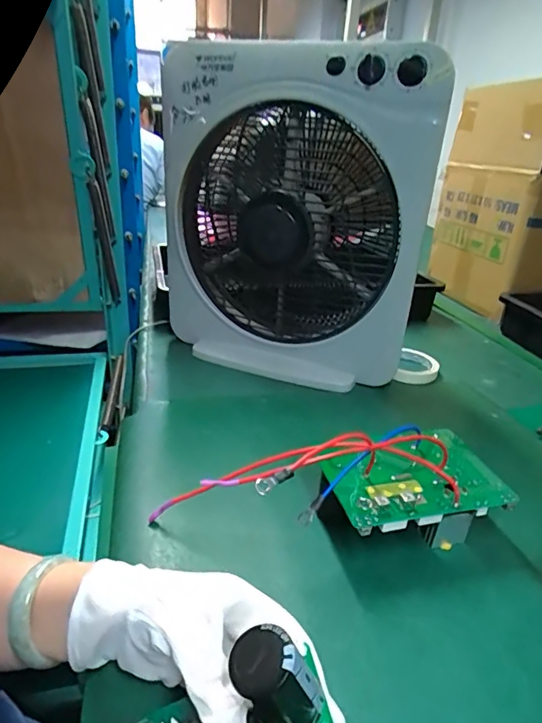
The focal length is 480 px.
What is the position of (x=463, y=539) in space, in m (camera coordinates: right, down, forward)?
(0.177, 0.163, 0.438)

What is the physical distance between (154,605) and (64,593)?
86 mm

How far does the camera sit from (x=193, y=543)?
1.366 ft

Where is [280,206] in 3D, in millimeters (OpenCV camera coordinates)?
(12, -195, 600)

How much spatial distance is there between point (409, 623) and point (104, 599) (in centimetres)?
22.6

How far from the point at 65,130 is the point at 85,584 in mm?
669

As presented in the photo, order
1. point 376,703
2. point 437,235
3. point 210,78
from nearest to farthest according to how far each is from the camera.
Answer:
point 376,703 < point 210,78 < point 437,235

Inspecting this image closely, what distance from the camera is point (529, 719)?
1.023 ft

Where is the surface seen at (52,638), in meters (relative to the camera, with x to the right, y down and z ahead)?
(-0.141, 0.179, 0.308)

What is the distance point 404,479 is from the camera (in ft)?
1.394

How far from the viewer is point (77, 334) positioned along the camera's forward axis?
1.009m

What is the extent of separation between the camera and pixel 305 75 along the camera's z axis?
0.575 metres

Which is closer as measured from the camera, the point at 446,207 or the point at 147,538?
the point at 147,538

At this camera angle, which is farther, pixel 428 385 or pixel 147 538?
pixel 428 385

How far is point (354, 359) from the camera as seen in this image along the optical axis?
67.3cm

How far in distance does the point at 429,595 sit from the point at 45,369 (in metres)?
0.796

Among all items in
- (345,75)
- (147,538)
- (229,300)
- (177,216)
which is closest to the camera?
(147,538)

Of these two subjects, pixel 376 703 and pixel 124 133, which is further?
pixel 124 133

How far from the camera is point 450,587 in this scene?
0.395 metres

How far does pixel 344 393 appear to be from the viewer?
0.671 meters

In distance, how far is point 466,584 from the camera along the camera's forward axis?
40.1cm

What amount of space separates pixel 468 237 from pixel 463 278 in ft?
0.288

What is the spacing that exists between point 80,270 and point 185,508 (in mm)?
573
